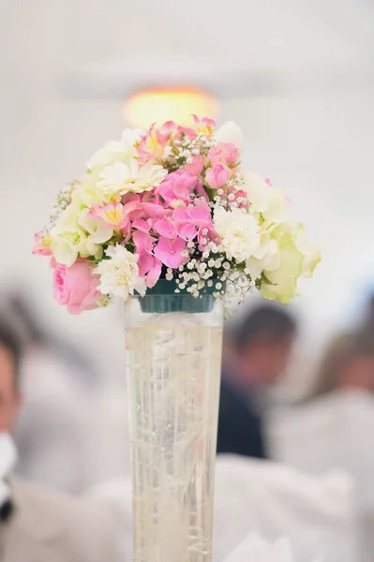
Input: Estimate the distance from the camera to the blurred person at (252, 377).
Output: 3.00 meters
